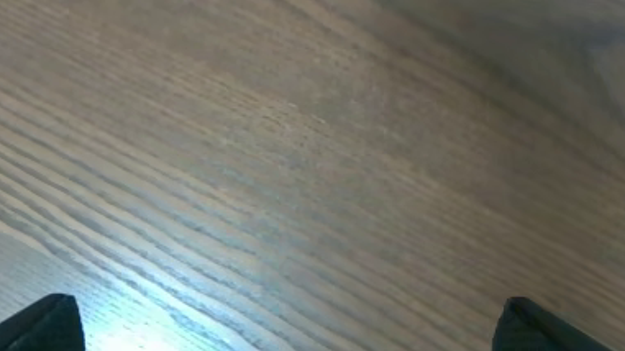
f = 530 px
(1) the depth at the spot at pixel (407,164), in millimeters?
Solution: Approx. 323 millimeters.
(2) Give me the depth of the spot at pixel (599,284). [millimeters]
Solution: Approx. 326 millimeters.
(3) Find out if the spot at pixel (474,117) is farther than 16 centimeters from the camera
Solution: Yes.
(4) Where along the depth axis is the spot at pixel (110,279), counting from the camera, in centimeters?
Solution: Approx. 31.7 centimeters.
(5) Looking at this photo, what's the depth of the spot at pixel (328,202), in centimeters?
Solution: Approx. 32.1 centimeters.
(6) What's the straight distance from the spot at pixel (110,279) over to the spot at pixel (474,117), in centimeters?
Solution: Approx. 23.9 centimeters.
